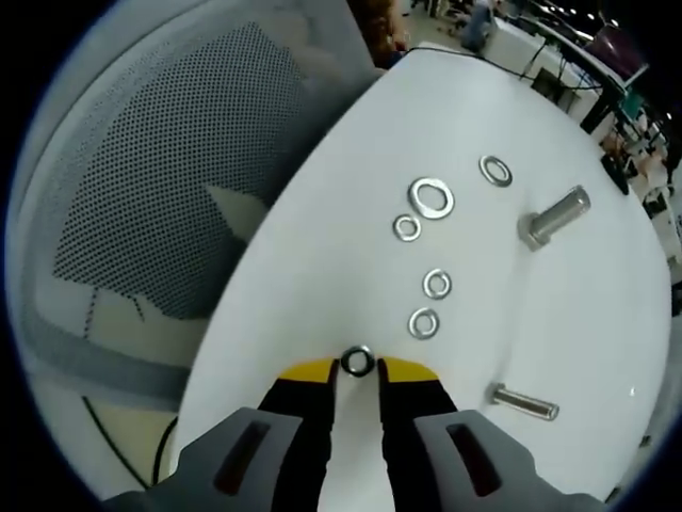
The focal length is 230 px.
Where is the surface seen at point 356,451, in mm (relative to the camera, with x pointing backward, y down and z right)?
(-104, 120, 4)

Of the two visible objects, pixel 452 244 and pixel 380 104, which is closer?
pixel 452 244

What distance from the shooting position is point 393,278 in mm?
137

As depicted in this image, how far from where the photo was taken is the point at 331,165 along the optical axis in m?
0.166

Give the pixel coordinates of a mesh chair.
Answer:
(161, 192)

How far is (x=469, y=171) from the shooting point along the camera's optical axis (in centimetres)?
16.2

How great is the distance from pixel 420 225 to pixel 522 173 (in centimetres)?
14.0

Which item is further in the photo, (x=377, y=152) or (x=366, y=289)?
(x=377, y=152)

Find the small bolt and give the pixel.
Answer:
[524,403]

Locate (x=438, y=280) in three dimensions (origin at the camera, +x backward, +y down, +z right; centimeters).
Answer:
(-13.6, 1.3, 5.7)

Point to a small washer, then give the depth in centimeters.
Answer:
[356,361], 12.3 centimeters

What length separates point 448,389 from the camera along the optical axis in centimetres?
11.5

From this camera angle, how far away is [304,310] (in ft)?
0.437

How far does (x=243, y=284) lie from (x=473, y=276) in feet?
0.507

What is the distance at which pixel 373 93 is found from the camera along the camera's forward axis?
7.79 inches

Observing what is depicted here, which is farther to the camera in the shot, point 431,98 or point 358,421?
point 431,98

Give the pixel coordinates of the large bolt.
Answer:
(553, 218)

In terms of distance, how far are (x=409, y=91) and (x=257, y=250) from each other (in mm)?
235

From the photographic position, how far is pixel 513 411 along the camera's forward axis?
0.104m

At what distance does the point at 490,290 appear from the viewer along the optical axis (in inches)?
5.21

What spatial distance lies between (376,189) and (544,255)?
0.153 meters
